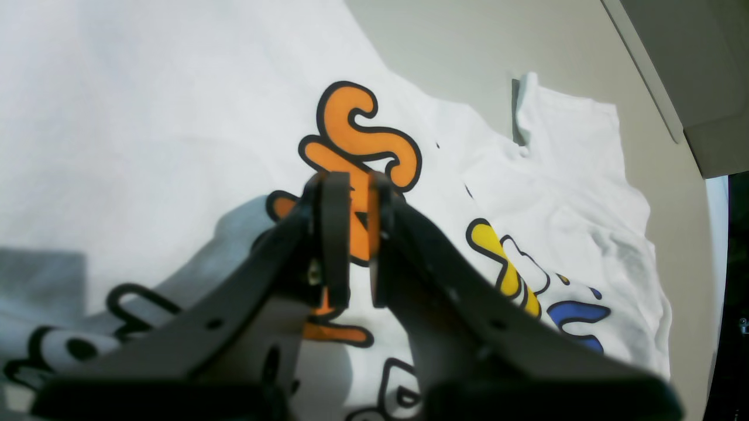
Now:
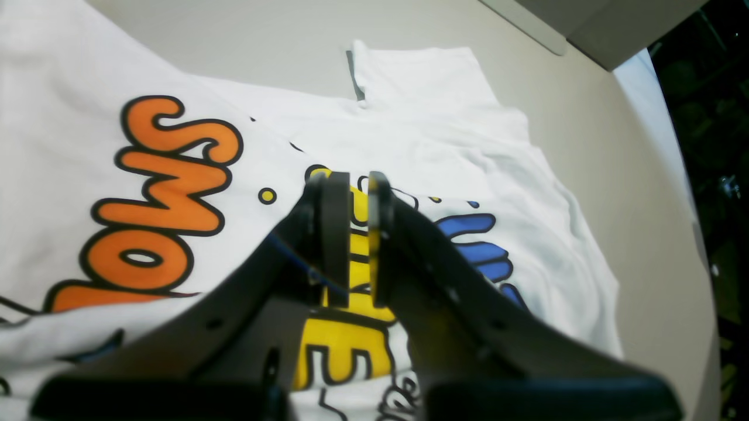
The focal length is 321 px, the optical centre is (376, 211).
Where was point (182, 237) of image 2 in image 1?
hidden
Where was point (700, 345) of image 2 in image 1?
out of view
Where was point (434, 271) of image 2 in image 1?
on the gripper
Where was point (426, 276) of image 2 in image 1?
on the gripper
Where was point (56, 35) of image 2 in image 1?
out of view
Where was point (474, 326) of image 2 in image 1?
on the gripper
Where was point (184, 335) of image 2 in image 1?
on the gripper
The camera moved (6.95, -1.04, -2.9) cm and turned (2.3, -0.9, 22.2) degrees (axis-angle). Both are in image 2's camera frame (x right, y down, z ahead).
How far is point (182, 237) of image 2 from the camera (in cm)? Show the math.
Same point in image 1: hidden, so can't triangulate
Depth ≈ 15.4 cm
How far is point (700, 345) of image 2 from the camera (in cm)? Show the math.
Same point in image 1: out of view, so can't triangulate
Depth ≈ 35.7 cm
